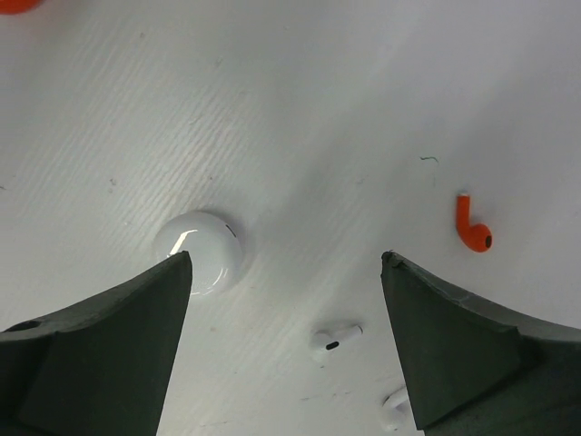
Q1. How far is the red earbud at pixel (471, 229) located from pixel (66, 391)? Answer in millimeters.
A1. 189 mm.

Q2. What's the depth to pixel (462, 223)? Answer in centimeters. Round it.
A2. 19 cm.

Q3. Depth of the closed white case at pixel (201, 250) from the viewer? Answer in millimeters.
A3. 187 mm.

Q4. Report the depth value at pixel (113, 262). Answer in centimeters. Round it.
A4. 21 cm.

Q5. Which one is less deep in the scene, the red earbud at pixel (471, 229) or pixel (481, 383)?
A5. Pixel (481, 383).

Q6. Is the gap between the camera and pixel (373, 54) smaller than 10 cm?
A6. No.

